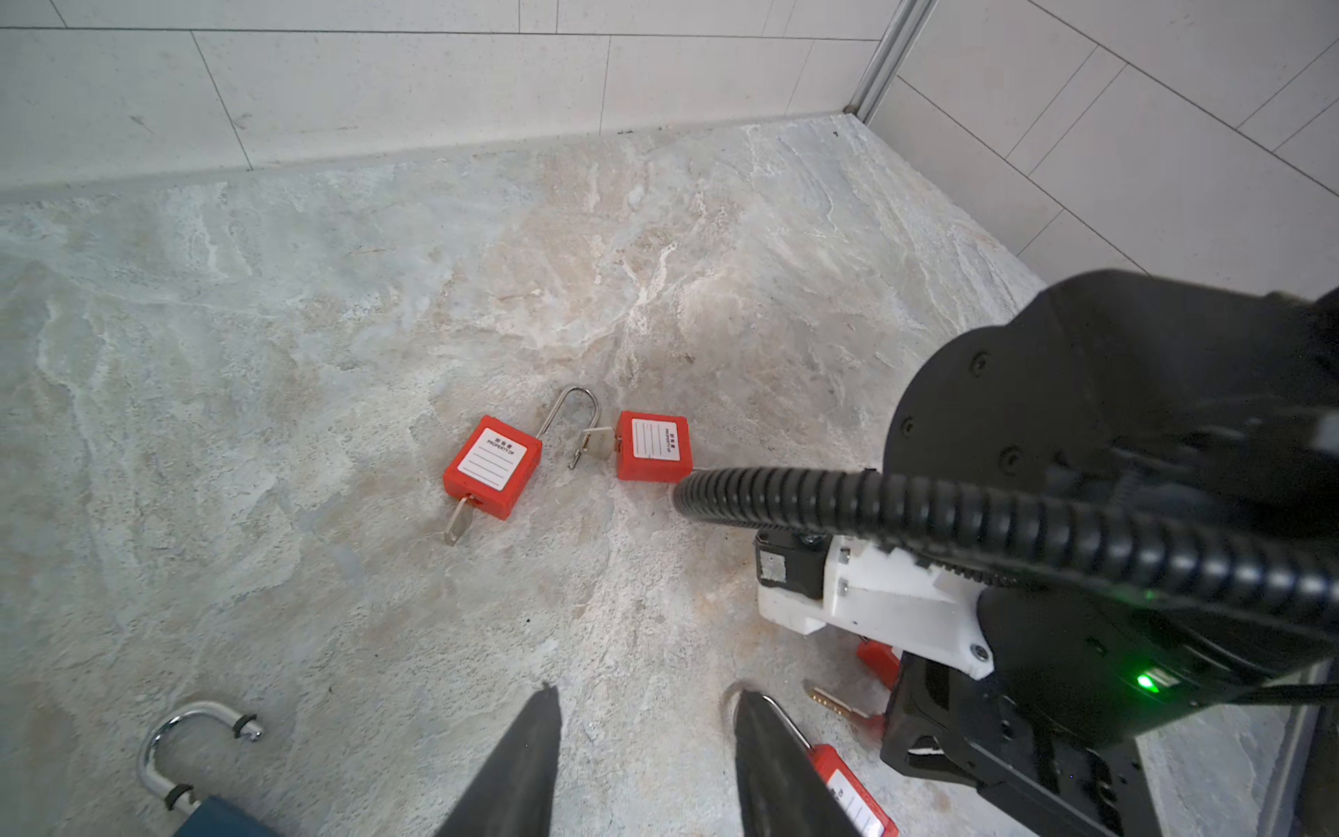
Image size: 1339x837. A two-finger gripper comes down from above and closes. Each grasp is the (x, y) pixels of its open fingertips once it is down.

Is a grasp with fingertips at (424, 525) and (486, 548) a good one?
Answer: Yes

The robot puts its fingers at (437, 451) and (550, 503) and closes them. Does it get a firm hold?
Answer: Yes

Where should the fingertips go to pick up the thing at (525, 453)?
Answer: [[437, 466], [532, 513]]

